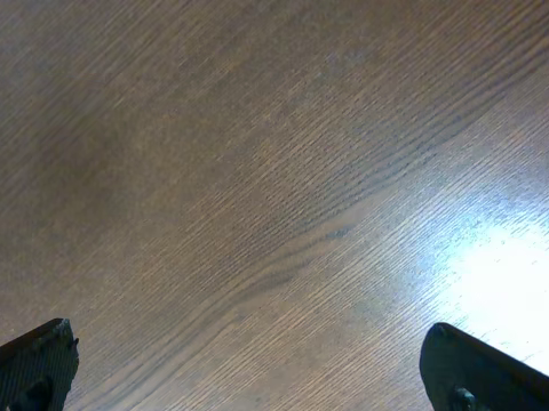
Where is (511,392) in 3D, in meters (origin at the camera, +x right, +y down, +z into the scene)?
(0.041, 0.033, 0.068)

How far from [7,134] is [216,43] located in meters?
0.161

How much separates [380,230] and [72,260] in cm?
21.8

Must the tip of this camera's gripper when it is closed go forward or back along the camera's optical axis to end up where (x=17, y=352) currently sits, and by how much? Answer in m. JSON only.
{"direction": "back", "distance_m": 0.025}

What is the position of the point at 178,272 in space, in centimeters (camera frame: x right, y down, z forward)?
(-6.8, 4.7, 25.9)

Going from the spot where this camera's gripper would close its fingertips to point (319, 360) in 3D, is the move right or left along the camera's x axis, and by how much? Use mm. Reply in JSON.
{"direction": "right", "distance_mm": 39}

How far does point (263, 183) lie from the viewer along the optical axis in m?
0.256

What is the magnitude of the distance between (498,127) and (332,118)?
0.111 metres

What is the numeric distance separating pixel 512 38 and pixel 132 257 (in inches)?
11.69

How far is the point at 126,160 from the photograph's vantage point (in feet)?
0.827

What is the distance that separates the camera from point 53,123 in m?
0.249

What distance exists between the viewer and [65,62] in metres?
0.246

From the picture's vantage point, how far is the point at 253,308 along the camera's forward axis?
0.262 metres

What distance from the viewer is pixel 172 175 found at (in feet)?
0.833

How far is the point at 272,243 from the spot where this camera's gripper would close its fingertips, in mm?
165

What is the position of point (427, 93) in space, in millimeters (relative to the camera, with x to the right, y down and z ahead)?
(102, -75, 255)

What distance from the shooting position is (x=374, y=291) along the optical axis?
0.264m

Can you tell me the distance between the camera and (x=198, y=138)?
9.94 inches

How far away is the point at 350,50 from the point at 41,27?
21.2cm

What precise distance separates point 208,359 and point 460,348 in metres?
0.217

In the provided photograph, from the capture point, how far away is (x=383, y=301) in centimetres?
26.5

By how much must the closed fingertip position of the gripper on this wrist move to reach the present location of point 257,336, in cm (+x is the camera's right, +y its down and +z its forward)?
(-0.5, 5.9, 16.9)
